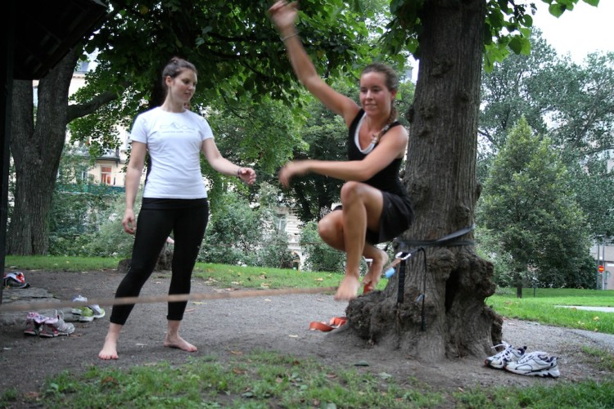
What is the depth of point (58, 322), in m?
6.71
